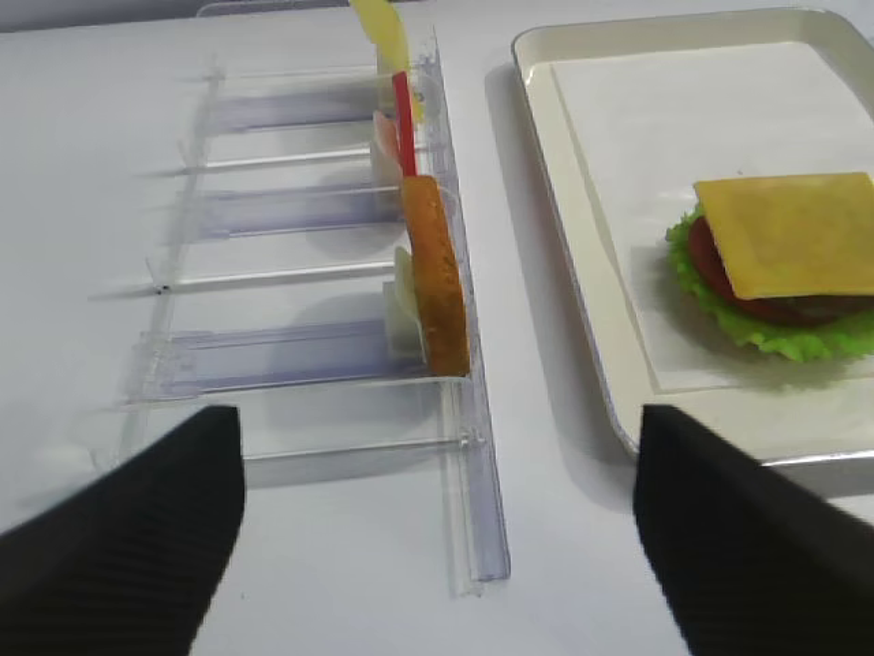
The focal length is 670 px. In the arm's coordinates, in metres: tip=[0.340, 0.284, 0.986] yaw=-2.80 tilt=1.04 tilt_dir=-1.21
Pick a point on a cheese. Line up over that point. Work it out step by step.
Cheese: at (794, 235)
Going straight down, the gripper lands: below the picture
Offset right in the picture ≈ 0.171 m
Offset up in the picture ≈ 0.175 m
Picture right, in the arm's axes = (cos(yaw), sin(yaw)) = (cos(-2.80), sin(-2.80)) = (-0.942, -0.335)
Picture up, in the arm's axes = (-sin(yaw), cos(yaw)) = (0.335, -0.942)
Move = offset right * picture right + offset up * picture up = 0.171 * (-0.942, -0.335) + 0.175 * (0.335, -0.942) = (-0.102, -0.222) m
Target = tip + move = (0.340, 0.284) + (-0.102, -0.222) = (0.238, 0.062) m
Length of the move = sqrt((-0.102)^2 + (-0.222)^2) = 0.244 m
Lined up before the move (within 0.02 m)? 0.244 >= 0.02, so no
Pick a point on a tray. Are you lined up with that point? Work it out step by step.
Tray: at (647, 108)
Going straight down, the gripper lands: below the picture
Offset right in the picture ≈ 0.145 m
Offset up in the picture ≈ 0.349 m
Picture right, in the arm's axes = (cos(yaw), sin(yaw)) = (cos(-2.80), sin(-2.80)) = (-0.942, -0.335)
Picture up, in the arm's axes = (-sin(yaw), cos(yaw)) = (0.335, -0.942)
Move = offset right * picture right + offset up * picture up = 0.145 * (-0.942, -0.335) + 0.349 * (0.335, -0.942) = (-0.020, -0.377) m
Target = tip + move = (0.340, 0.284) + (-0.020, -0.377) = (0.320, -0.093) m
Length of the move = sqrt((-0.020)^2 + (-0.377)^2) = 0.378 m
Lined up (within 0.02 m)? 0.378 >= 0.02, so no
